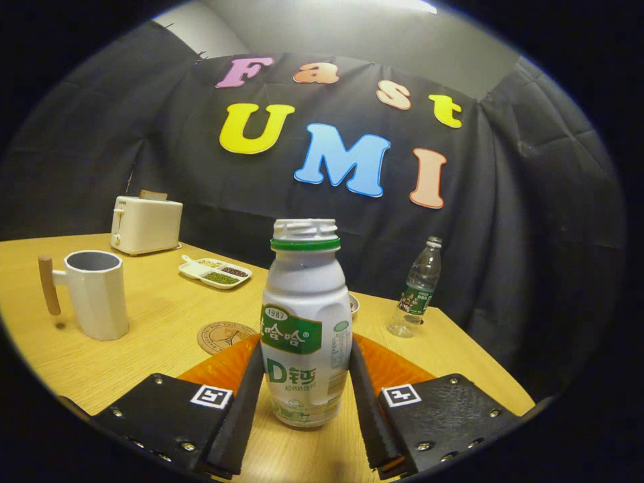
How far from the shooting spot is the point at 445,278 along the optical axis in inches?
33.59

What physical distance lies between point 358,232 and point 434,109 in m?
0.88

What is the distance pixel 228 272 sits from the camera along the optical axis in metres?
0.60

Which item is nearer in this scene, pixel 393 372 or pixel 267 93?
pixel 393 372

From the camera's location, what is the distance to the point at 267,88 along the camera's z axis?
90.1 cm

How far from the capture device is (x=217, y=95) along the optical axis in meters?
0.93

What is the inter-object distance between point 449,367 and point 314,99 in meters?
1.24

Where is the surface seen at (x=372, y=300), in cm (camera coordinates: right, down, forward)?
(15.9, 20.9, 64.8)

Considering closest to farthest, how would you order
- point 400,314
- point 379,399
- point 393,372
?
point 379,399 → point 393,372 → point 400,314

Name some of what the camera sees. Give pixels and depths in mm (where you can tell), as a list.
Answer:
- white toaster [146, 225]: 590 mm
- clear water bottle [416, 290]
- wooden table [143, 349]: 173 mm
- small bowl [353, 305]
- white faceted cup [96, 295]
- white divided dish [215, 272]: 578 mm

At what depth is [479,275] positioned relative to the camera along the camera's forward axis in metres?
0.75

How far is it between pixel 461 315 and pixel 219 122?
160.1 centimetres

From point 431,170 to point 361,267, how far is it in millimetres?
596

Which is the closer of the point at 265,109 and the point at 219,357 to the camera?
the point at 219,357

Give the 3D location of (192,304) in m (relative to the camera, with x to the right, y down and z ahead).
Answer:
(-0.256, 0.142, 0.367)

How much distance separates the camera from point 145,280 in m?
0.39

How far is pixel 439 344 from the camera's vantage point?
1.229ft

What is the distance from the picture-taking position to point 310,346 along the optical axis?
0.10 metres
